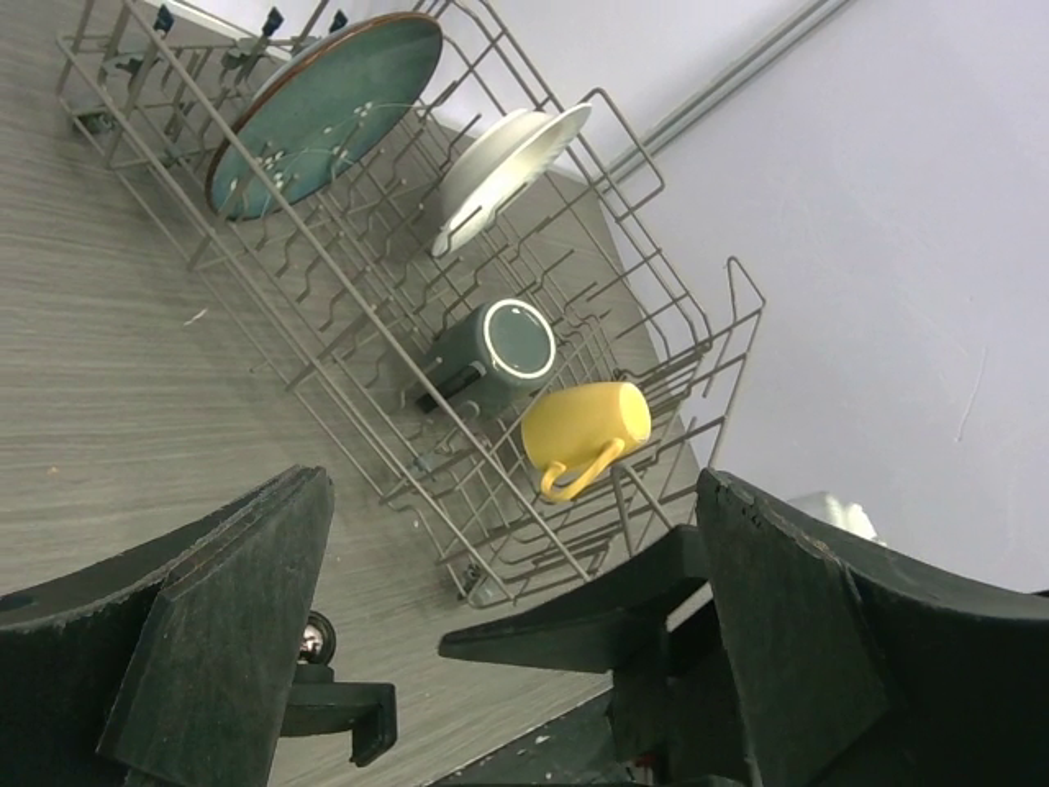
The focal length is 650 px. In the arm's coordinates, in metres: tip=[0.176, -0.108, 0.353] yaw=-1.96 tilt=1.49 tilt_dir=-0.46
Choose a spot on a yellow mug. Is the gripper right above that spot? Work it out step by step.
Yellow mug: pixel (581, 427)
Going straight down, the gripper lands at: (110, 680)
Gap right in the picture ~ 0.282 m
Gap up in the picture ~ 0.230 m
Picture right, in the arm's axes = (cos(yaw), sin(yaw)) = (cos(-1.96), sin(-1.96)) = (-0.379, -0.925)
Picture up, in the arm's axes = (-sin(yaw), cos(yaw)) = (0.925, -0.379)
Move = gap right * picture right + gap up * picture up = 0.282 * (-0.379, -0.925) + 0.230 * (0.925, -0.379) = (0.106, -0.348) m
Goal = tip + move = (0.176, -0.108) + (0.106, -0.348) = (0.282, -0.456) m
Length of the move = sqrt(0.106**2 + (-0.348)**2) = 0.364 m
Lined up (within 0.02 m)? 0.364 >= 0.02, so no
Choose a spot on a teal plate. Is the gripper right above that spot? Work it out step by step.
Teal plate: pixel (336, 99)
Going straight down, the gripper lands at: (110, 680)
Gap right in the picture ~ -0.006 m, ignoring height (the point only appears right of the landing spot because of the viewpoint)
Gap up in the picture ~ 0.391 m
Picture right, in the arm's axes = (cos(yaw), sin(yaw)) = (cos(-1.96), sin(-1.96)) = (-0.379, -0.925)
Picture up, in the arm's axes = (-sin(yaw), cos(yaw)) = (0.925, -0.379)
Move = gap right * picture right + gap up * picture up = -0.006 * (-0.379, -0.925) + 0.391 * (0.925, -0.379) = (0.364, -0.143) m
Goal = tip + move = (0.176, -0.108) + (0.364, -0.143) = (0.540, -0.251) m
Length of the move = sqrt(0.364**2 + (-0.143)**2) = 0.391 m
Lined up (within 0.02 m)? 0.391 >= 0.02, so no
